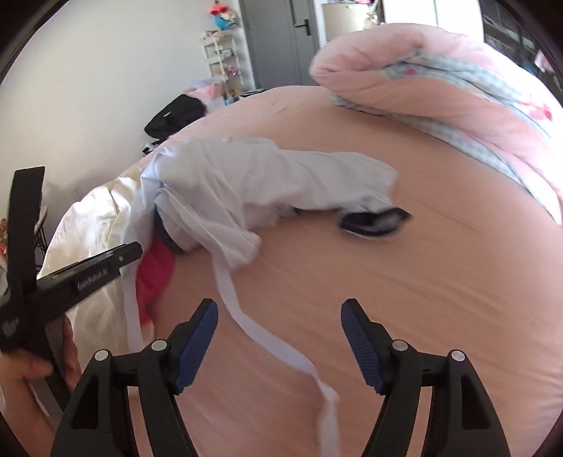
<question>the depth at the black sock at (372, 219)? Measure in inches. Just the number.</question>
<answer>9.2</answer>
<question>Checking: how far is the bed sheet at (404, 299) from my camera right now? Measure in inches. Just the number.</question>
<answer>7.4</answer>
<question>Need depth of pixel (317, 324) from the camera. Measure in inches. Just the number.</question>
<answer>7.3</answer>
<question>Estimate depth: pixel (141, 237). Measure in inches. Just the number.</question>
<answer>7.4</answer>
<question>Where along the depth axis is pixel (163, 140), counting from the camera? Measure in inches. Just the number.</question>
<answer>53.1</answer>
